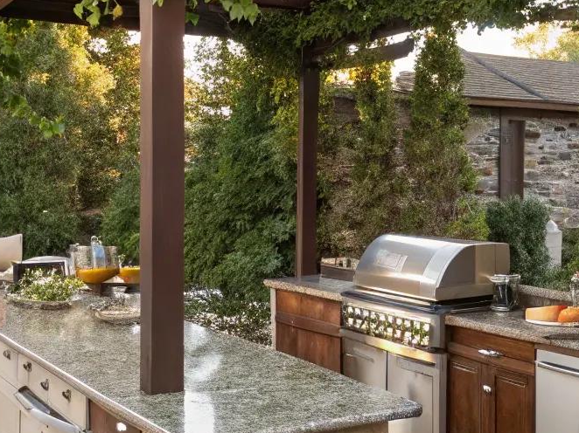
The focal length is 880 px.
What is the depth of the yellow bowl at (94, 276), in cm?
506.6
